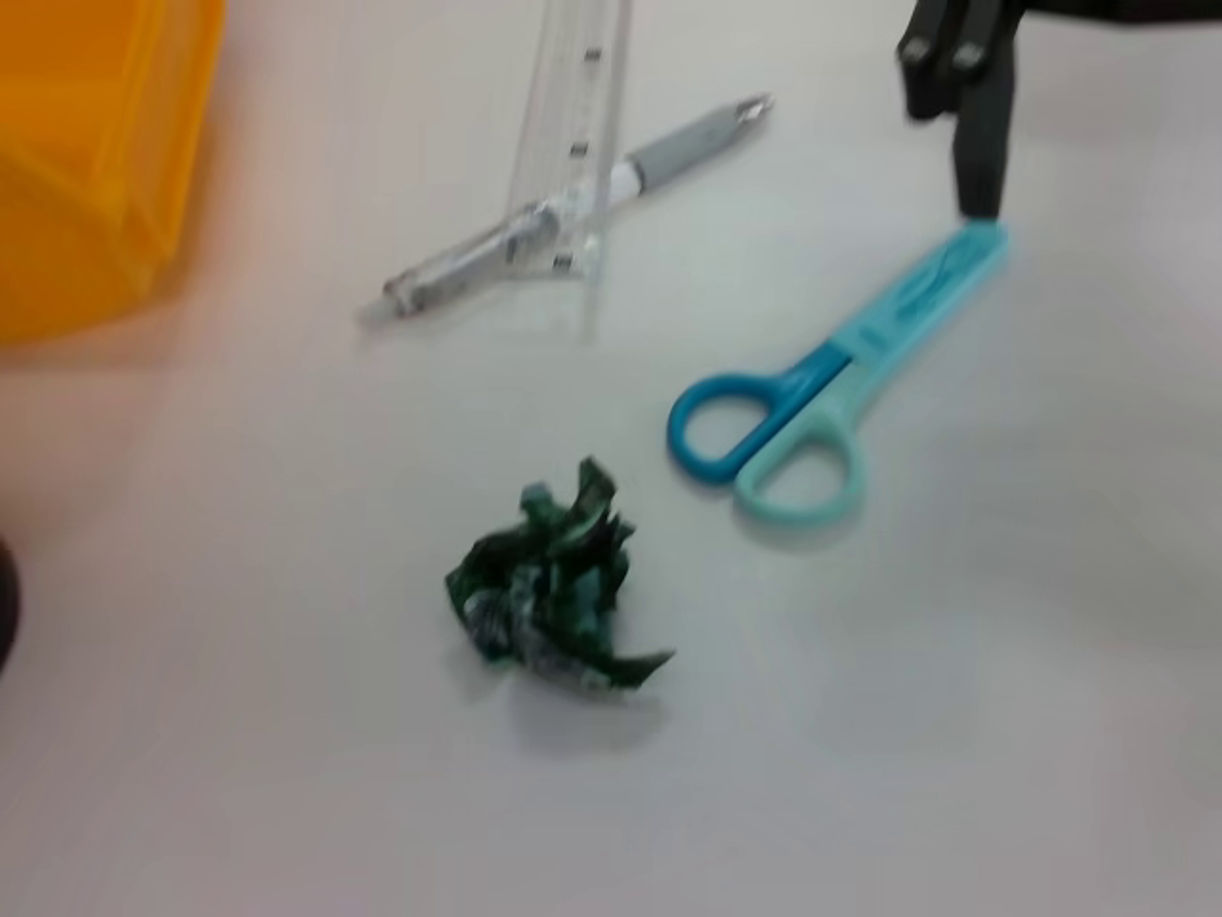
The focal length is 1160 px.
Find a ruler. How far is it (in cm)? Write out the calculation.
Position in the image: (566, 151)
Edges: (524, 133), (614, 145)
Size in the image = √((614 − 524)² + (145 − 133)²) = 91 px
Actual size ≈ 2.9 cm
Distance from the camera = focal length × actual size / size in the image = 1160 × 2.9 / 91 = 37.0 cm
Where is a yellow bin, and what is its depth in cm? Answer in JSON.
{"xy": [65, 144], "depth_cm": 36.2}
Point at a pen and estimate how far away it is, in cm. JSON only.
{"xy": [482, 258], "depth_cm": 32.7}
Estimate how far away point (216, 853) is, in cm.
24.9
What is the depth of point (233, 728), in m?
0.263
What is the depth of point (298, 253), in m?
0.341
